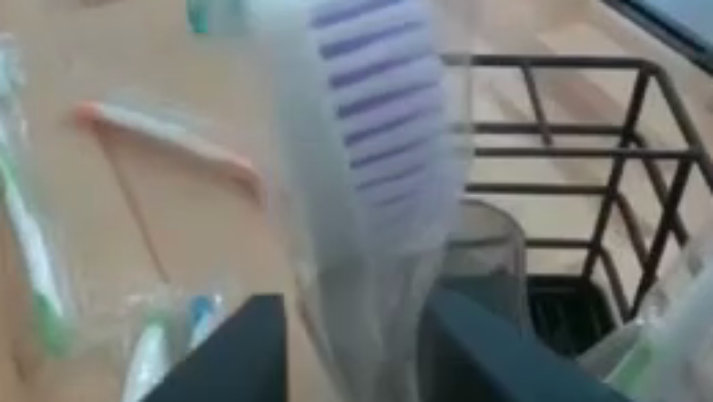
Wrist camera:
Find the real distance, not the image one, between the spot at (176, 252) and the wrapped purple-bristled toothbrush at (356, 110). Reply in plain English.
The actual distance between the spot at (176, 252) and the wrapped purple-bristled toothbrush at (356, 110) is close to 23 cm.
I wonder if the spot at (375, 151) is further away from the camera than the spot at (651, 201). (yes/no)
No.
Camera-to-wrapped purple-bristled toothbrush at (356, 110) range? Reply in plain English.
The depth of the wrapped purple-bristled toothbrush at (356, 110) is 10 cm.
